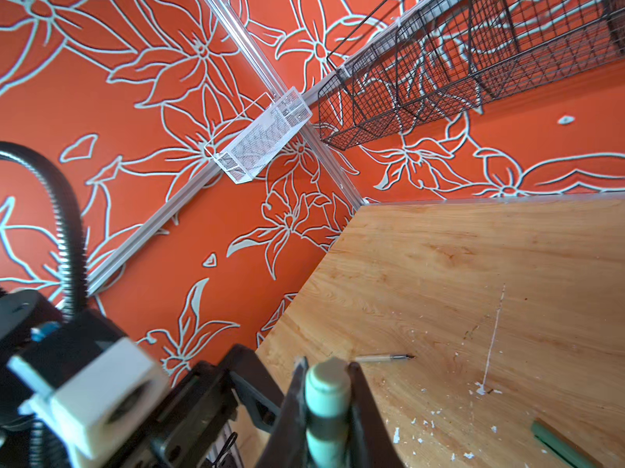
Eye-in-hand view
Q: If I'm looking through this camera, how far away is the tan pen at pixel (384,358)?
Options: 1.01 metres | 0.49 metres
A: 0.49 metres
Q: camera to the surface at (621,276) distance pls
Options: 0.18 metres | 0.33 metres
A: 0.33 metres
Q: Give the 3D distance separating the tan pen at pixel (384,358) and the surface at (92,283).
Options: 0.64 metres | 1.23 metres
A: 0.64 metres
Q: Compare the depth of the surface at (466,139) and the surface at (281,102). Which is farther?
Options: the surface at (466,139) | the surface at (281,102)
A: the surface at (281,102)
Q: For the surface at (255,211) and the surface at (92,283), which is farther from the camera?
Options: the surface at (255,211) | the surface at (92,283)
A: the surface at (255,211)
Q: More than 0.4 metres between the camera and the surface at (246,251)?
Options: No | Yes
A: Yes
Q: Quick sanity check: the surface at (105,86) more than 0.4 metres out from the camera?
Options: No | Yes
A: Yes
